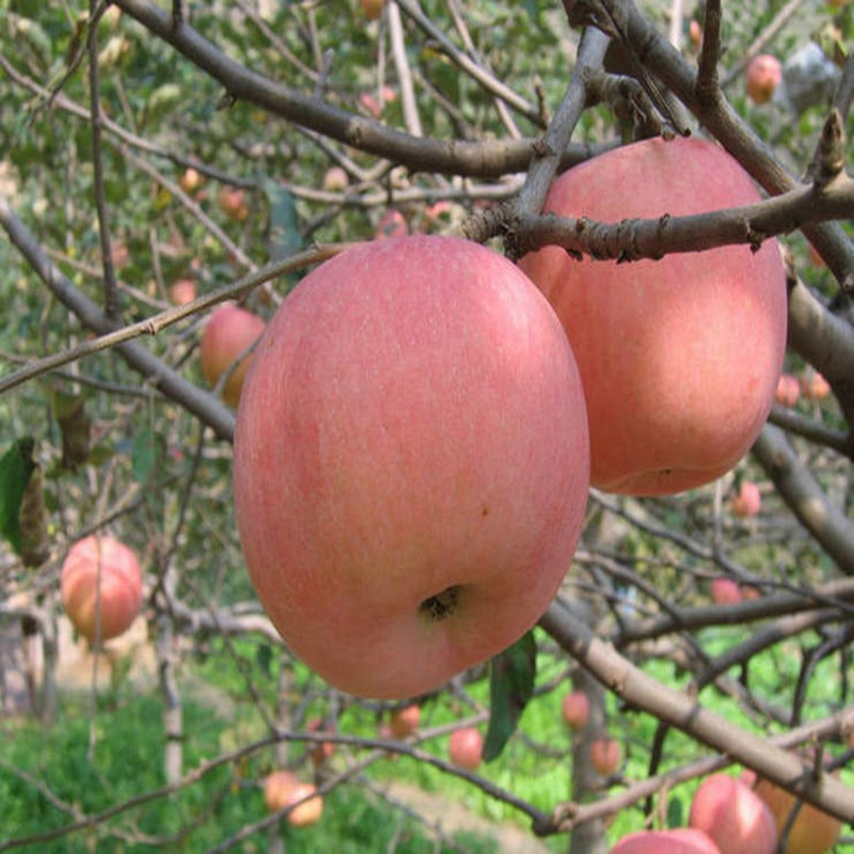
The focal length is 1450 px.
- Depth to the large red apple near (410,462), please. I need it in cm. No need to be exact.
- approximately 26 centimetres
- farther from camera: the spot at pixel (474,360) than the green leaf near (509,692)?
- no
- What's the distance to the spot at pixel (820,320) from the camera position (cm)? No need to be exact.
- approximately 38 centimetres
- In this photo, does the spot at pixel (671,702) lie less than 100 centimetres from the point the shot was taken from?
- yes
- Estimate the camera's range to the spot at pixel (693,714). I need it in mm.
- approximately 417 millimetres
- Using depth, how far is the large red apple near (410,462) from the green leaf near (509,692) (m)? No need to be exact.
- approximately 0.16 metres
